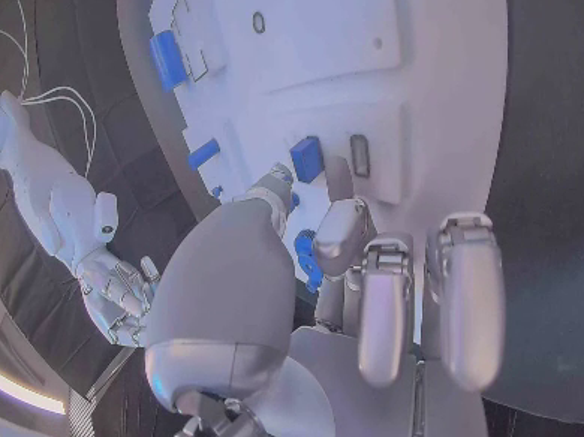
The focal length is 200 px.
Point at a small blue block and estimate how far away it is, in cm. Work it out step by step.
Position in the image: (306, 156)
Edge pixels: (294, 163), (320, 156)
Apparent span = √((320 − 294)² + (163 − 156)²) = 27 px
Real span ≈ 1.9 cm
Distance = focal length × real span / apparent span = 200 × 1.9 / 27 = 14.1 cm
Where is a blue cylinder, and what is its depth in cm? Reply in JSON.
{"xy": [207, 151], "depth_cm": 21.7}
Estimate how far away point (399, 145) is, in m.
0.102
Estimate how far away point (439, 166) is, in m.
0.098
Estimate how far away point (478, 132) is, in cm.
7.5
